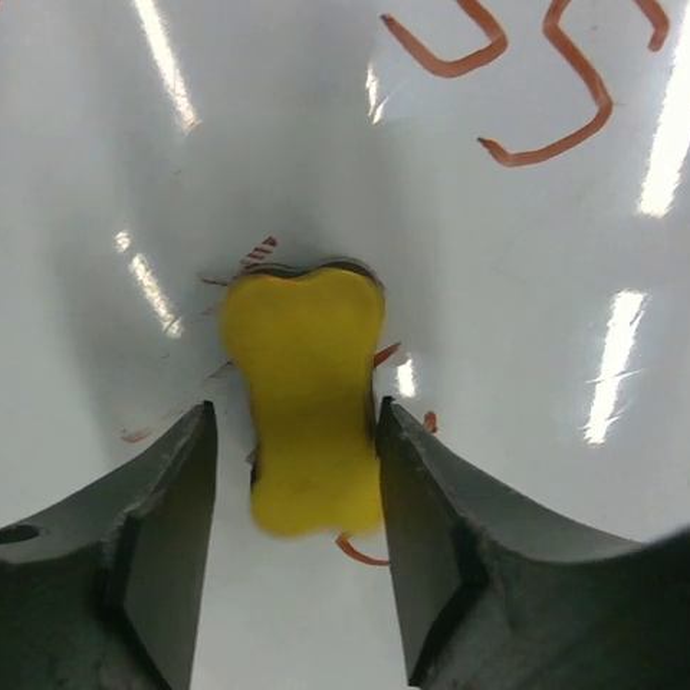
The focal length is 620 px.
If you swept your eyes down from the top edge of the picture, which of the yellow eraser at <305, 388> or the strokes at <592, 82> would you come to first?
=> the strokes
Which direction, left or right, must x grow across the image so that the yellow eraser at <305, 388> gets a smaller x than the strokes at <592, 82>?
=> right
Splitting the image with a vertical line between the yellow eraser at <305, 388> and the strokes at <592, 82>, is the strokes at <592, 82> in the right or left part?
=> right
